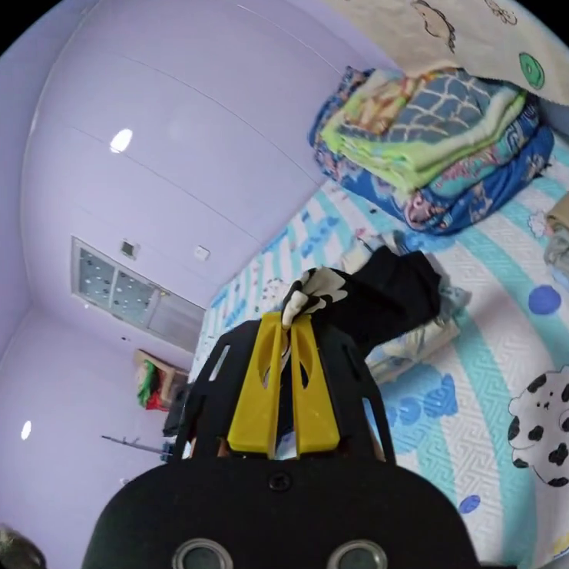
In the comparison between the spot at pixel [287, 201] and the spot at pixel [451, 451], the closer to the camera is the spot at pixel [451, 451].
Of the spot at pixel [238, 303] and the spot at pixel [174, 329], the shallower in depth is the spot at pixel [238, 303].
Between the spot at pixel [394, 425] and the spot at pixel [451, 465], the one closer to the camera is the spot at pixel [451, 465].
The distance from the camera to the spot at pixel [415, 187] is 42.9 centimeters.
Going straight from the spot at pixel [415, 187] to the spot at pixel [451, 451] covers 55.2 centimeters.
